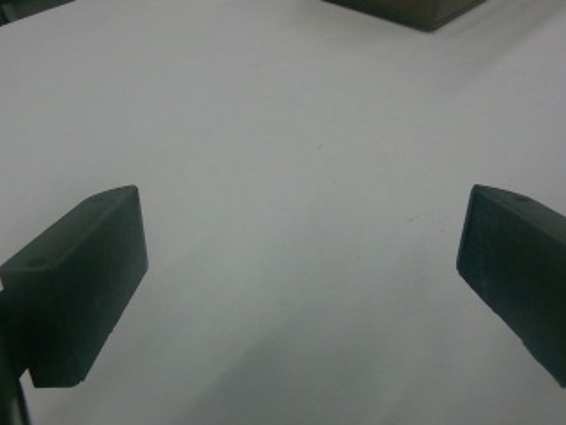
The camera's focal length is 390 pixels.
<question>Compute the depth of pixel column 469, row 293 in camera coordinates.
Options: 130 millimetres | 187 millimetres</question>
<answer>130 millimetres</answer>
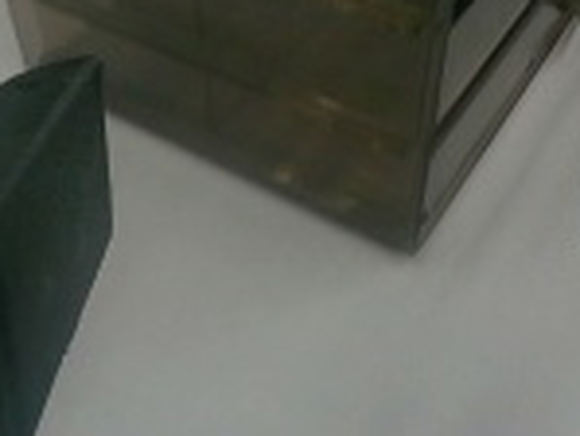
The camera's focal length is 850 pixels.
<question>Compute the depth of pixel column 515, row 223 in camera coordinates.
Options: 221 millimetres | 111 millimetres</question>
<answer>221 millimetres</answer>
